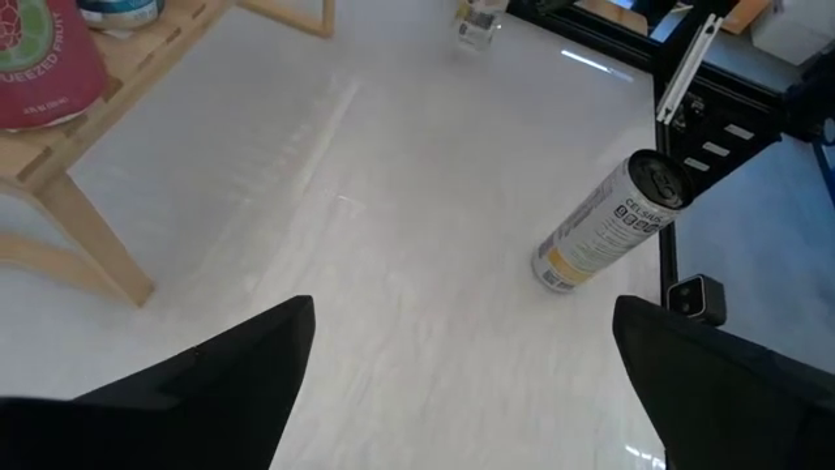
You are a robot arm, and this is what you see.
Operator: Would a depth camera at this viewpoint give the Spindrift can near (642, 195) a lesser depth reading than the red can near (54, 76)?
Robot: no
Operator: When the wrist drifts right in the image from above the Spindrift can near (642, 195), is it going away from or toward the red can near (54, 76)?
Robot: away from
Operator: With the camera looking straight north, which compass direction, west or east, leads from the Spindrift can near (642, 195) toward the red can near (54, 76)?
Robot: west
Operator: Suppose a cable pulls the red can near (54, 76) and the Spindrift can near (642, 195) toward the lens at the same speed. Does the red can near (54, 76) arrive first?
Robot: yes
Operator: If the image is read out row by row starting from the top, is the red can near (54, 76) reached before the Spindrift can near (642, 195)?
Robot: yes
